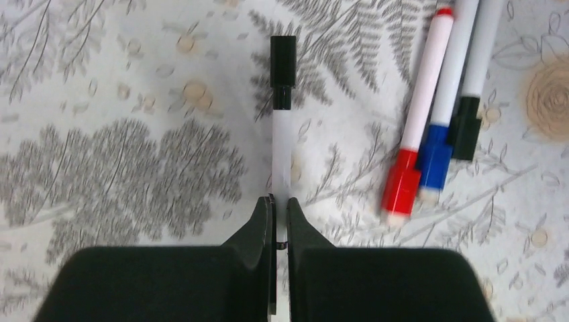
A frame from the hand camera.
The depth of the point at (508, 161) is 15.6 centimetres.
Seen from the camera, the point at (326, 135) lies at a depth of 15.3 centimetres.
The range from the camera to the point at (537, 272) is 16.3 centimetres.
